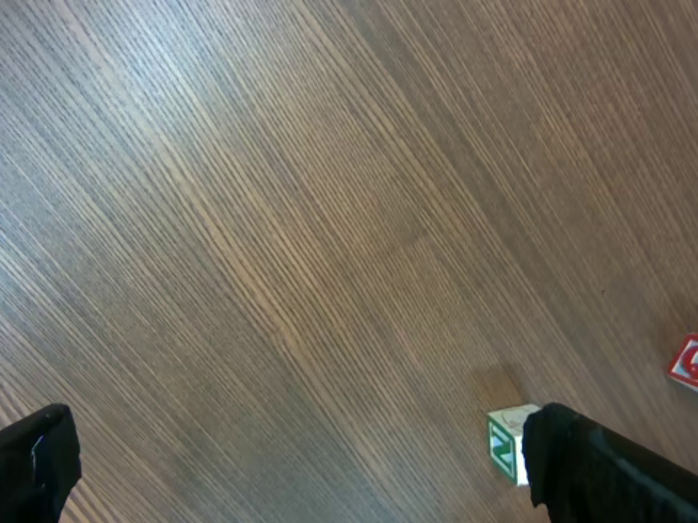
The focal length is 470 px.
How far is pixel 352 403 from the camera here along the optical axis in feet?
0.86

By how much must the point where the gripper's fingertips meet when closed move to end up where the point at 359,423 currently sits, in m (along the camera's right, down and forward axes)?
(0.014, 0.057, 0.170)

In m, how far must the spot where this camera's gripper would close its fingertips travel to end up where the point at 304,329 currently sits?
0.16

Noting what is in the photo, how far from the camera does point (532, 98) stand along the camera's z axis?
0.868 ft

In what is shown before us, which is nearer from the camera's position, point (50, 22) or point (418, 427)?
point (50, 22)

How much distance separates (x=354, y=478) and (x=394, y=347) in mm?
79

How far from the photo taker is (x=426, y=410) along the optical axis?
273 mm

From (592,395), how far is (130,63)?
0.32 m

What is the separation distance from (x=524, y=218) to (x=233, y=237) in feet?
0.53

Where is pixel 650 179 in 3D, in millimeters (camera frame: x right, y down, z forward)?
(175, -48, 288)

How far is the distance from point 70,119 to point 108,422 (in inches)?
5.96

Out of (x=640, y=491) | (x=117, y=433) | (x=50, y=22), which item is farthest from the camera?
(x=117, y=433)

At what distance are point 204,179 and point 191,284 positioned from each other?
0.05 metres

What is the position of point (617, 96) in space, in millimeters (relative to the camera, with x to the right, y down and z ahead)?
(150, -93, 276)

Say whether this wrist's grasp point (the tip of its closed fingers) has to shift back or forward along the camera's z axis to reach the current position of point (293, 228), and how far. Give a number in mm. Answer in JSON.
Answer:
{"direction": "forward", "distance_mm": 148}

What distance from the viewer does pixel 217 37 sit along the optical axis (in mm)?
223

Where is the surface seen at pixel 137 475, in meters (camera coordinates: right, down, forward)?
(-0.112, 0.113, 0.239)

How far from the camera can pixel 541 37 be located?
262 millimetres

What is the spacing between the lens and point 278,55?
0.23 metres

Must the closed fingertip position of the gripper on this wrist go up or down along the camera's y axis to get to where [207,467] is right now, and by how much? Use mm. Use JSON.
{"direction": "down", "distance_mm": 77}

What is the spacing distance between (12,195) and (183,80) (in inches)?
3.85

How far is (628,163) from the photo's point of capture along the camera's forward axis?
0.28 m

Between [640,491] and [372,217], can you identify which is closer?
[640,491]

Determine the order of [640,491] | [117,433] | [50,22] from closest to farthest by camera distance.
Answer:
[640,491] < [50,22] < [117,433]

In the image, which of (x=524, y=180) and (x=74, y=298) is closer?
(x=74, y=298)

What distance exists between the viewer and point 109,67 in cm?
21.3

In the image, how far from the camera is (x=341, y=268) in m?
0.25
